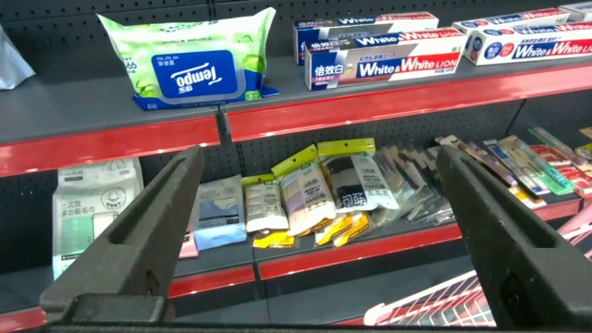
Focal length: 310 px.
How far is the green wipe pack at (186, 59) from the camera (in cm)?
37.1
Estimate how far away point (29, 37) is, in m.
0.55
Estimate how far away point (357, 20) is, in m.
0.47
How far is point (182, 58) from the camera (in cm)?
36.6
